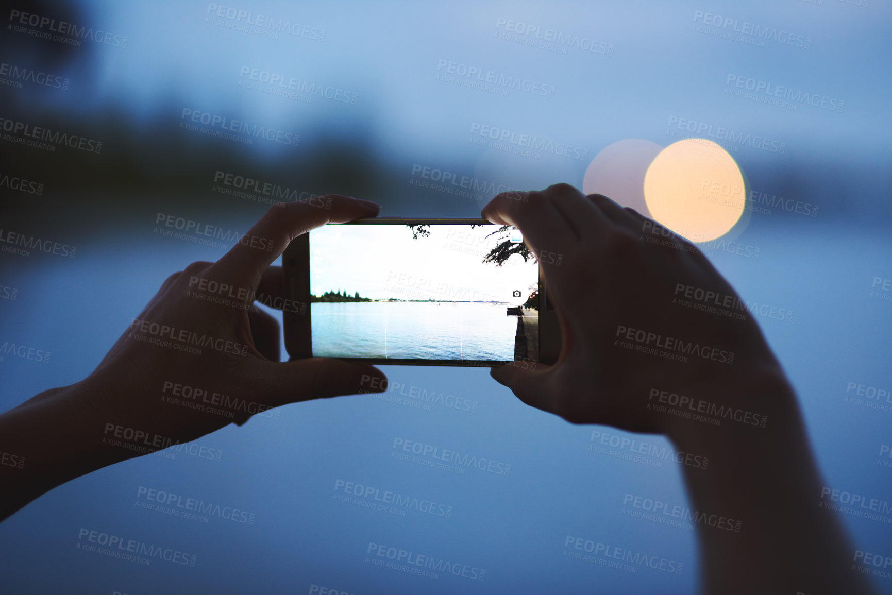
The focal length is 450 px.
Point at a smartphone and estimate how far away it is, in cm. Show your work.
Position in the image: (418, 294)
Edge pixels: (285, 284), (552, 308)
Size in the image = sqrt((552 - 285)^2 + (308 - 284)^2) = 268 px
Actual size: about 13.8 cm
Depth = focal length * actual size / size in the image = 450 * 13.8 / 268 = 23.2 cm
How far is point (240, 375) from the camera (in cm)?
19.5
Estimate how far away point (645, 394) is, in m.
0.151
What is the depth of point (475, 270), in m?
0.233
